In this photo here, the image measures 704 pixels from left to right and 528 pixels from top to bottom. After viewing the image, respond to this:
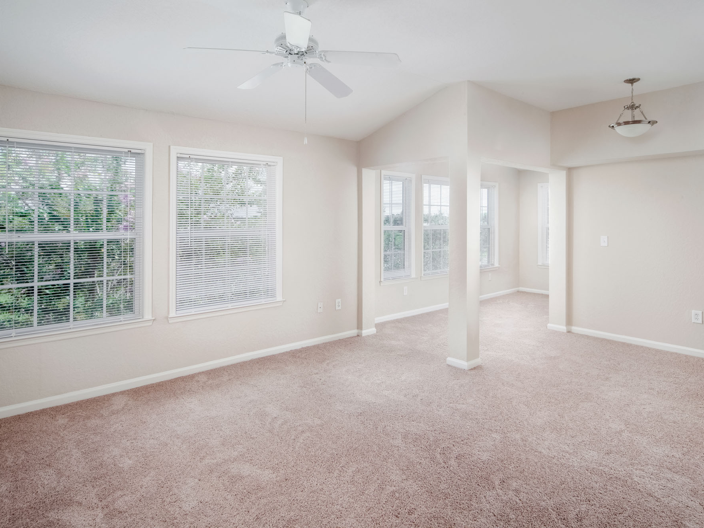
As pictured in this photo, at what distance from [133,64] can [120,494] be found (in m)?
2.74

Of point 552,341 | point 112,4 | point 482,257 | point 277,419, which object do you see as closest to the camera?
point 112,4

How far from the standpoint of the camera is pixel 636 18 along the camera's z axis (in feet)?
8.67

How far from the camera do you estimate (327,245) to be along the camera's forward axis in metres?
4.77

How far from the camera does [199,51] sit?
2823 millimetres

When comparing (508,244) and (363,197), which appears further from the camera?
(508,244)

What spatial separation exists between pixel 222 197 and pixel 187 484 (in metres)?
2.58

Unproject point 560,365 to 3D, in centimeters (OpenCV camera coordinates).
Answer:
(205, 100, 400)

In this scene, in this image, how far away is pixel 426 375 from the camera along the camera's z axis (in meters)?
3.75

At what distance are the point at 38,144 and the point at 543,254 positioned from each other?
7904 mm

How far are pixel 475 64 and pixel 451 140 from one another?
27.2 inches

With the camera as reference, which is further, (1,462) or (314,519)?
(1,462)

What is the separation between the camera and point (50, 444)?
259 cm

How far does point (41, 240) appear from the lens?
307 centimetres

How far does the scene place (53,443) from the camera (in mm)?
2604

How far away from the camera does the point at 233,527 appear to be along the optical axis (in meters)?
1.86

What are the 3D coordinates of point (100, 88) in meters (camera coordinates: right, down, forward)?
(-1.91, -1.33, 3.08)

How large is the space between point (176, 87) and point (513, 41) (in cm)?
260

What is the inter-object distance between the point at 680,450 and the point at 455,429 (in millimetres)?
1329

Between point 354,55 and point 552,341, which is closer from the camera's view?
point 354,55

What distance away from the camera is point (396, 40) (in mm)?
2903

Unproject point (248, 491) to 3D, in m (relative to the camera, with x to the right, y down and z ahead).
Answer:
(-0.55, 1.19, 2.13)

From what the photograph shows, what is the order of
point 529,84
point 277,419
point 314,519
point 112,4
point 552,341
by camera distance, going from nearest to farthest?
point 314,519 → point 112,4 → point 277,419 → point 529,84 → point 552,341
